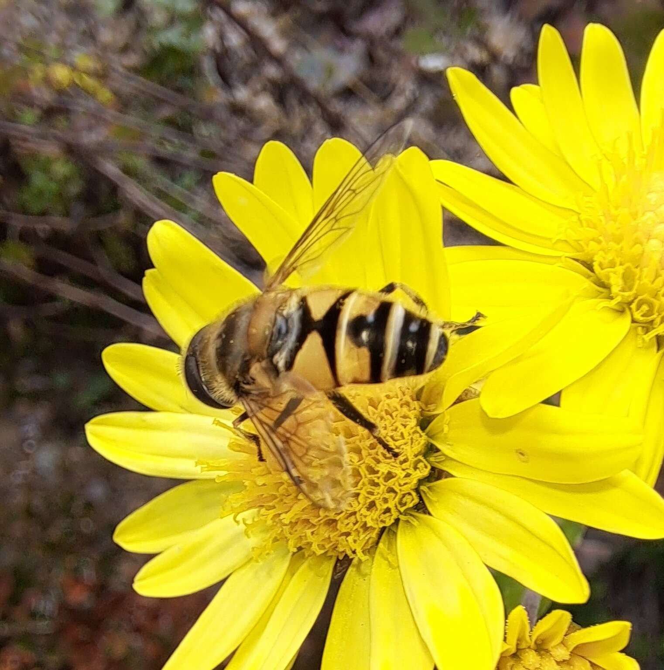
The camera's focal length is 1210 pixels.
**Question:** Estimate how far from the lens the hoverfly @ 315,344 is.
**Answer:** 5.7 cm

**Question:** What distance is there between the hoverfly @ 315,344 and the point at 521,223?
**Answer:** 1.4 cm

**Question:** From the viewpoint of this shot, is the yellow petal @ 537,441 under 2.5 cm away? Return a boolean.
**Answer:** false

